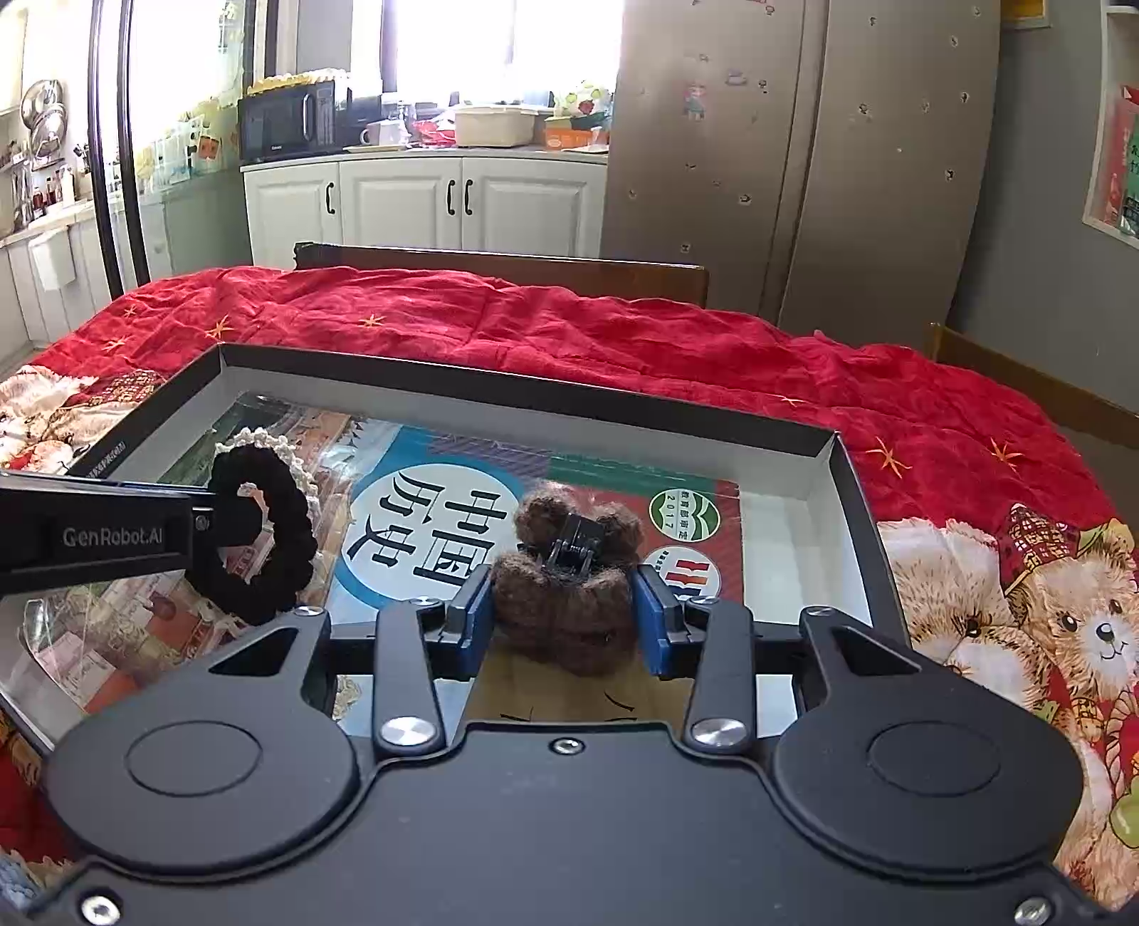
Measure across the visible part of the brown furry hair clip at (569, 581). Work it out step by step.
Real size ≈ 3.5 cm
Opposite edges: (491, 577), (629, 585)
Size in the image = √((629 − 491)² + (585 − 577)²) = 138 px
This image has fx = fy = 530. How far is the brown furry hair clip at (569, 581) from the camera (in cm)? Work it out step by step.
Distance from the camera = focal length × real size ÷ size in the image = 530 × 3.5 ÷ 138 = 13.4 cm
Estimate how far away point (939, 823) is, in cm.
3.3
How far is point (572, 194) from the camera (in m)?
1.435
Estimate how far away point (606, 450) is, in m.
0.233
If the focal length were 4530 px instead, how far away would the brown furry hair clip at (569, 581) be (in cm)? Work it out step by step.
Distance from the camera = focal length × real size ÷ size in the image = 4530 × 3.5 ÷ 138 = 114.9 cm
